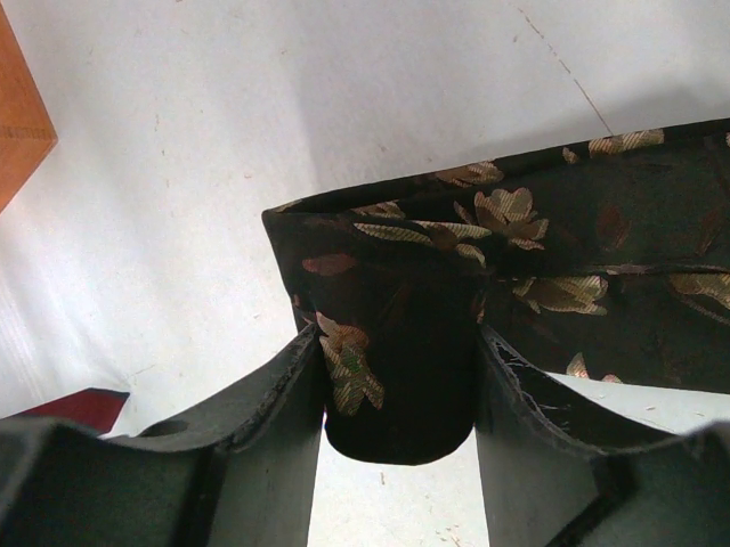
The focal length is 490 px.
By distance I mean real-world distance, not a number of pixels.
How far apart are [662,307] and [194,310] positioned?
21.9 centimetres

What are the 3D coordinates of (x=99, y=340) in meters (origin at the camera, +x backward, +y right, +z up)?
(-0.324, -0.166, -0.042)

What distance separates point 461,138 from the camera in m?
0.167

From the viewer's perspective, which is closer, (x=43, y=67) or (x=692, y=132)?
(x=692, y=132)

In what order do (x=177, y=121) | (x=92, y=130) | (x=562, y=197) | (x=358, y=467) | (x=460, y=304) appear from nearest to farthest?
(x=460, y=304)
(x=562, y=197)
(x=358, y=467)
(x=177, y=121)
(x=92, y=130)

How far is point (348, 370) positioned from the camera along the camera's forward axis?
0.119m

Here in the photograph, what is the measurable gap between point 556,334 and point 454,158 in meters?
0.069

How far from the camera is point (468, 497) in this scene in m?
0.193

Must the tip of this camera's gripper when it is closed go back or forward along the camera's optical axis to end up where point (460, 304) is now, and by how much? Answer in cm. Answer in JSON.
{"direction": "back", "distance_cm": 3.0}

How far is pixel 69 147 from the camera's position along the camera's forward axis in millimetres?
301

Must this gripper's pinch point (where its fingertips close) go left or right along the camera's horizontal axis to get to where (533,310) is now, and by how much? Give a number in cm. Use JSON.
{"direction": "right", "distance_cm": 4.4}

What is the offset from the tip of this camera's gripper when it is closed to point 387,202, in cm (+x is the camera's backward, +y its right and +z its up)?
(-3.0, -0.3, 4.4)

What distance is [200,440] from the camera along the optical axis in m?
0.063

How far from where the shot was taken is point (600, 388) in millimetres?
156

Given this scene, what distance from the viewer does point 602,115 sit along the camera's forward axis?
141mm

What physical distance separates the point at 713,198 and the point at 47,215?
14.21 inches

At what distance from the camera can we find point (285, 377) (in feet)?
0.329

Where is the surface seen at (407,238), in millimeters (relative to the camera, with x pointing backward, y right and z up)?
(-113, 10, 8)

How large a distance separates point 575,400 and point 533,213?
0.078 metres

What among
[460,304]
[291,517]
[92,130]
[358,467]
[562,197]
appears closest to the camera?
[291,517]

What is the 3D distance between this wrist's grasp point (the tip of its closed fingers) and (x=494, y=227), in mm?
46

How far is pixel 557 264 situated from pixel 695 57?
0.068 m

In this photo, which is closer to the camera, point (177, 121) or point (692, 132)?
point (692, 132)

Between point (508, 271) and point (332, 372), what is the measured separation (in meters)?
0.069

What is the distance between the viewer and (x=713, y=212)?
0.118 meters

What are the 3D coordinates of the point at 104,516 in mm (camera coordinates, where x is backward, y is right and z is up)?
(-44, -22, -21)

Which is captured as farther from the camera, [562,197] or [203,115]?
[203,115]
